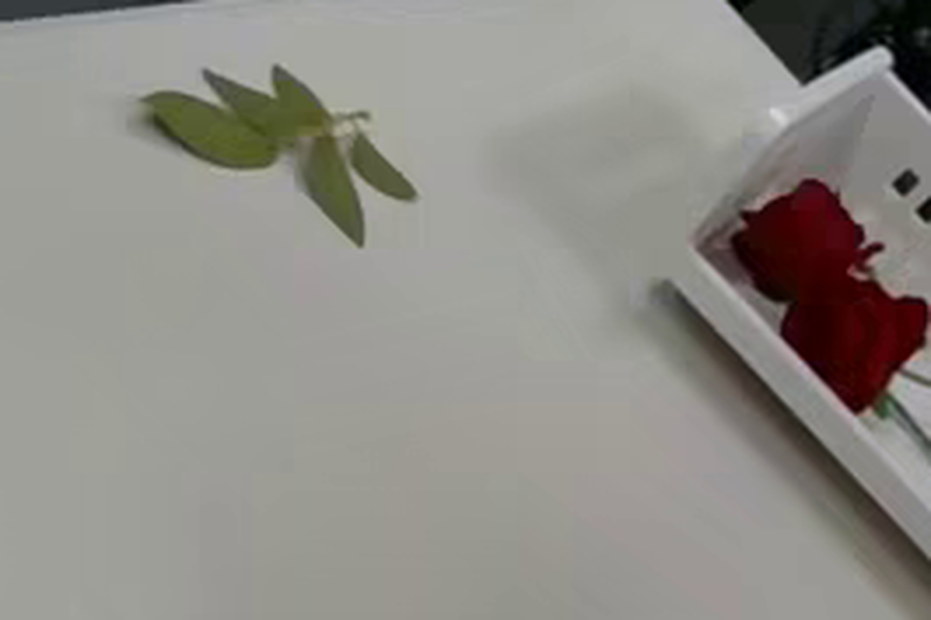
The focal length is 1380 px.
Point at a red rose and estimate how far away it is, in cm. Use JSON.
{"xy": [848, 338], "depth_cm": 78.9}
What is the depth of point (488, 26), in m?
0.90
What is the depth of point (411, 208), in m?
0.72
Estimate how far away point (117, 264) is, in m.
0.57
